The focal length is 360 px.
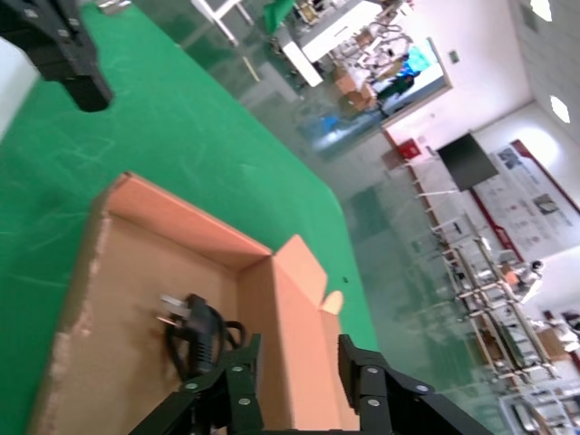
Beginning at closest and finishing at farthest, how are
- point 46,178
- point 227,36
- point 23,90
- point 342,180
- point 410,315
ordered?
point 46,178 < point 23,90 < point 227,36 < point 410,315 < point 342,180

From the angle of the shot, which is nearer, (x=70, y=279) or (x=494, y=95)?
(x=70, y=279)

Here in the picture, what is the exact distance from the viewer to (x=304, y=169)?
72.8 centimetres

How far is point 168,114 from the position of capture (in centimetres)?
43.9

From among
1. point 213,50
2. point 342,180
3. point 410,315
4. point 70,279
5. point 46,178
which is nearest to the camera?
point 70,279

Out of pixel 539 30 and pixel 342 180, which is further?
pixel 539 30

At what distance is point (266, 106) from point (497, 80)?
4.257 metres

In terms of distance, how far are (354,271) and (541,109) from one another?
6.068 meters

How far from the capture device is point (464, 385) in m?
2.996

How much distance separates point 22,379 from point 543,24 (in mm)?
5783

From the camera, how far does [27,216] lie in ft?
0.812

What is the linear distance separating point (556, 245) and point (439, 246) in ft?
4.490

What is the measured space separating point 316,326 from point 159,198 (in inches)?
10.73

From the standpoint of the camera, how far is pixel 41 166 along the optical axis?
0.273 meters

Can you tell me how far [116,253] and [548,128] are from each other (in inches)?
246.41

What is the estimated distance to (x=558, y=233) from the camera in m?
4.359

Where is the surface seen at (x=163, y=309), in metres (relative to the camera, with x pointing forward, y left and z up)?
(0.301, 0.109, -0.077)

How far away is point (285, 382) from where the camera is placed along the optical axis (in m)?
0.303

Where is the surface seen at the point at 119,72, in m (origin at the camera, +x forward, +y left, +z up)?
(0.399, 0.195, 0.166)

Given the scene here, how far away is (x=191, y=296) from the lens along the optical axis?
290 mm

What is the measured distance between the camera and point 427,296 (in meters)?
3.582

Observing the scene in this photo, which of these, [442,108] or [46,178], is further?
[442,108]

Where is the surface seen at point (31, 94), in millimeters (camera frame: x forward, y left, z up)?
(298, 221, 105)
